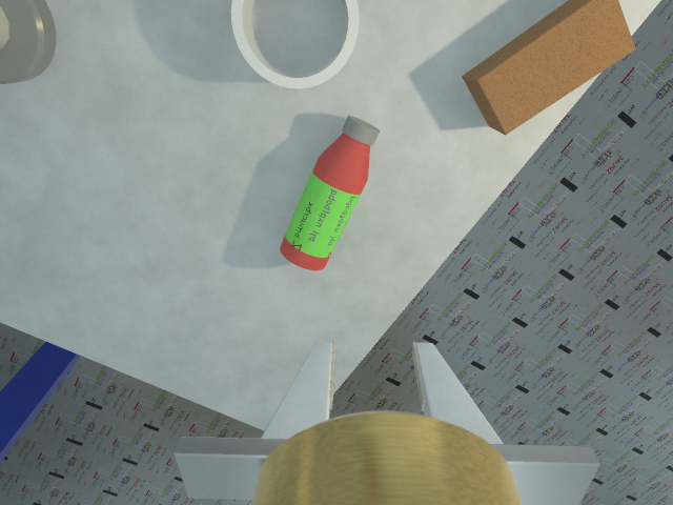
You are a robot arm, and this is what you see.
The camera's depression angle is 64°.
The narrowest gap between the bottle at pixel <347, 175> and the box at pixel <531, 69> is 8.3 centimeters.
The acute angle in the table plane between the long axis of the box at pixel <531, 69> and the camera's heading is 58°.
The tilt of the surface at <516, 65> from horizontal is 0°.
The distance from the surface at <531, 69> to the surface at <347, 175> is 16.4 centimeters.
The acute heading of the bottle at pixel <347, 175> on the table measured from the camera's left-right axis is 66°.
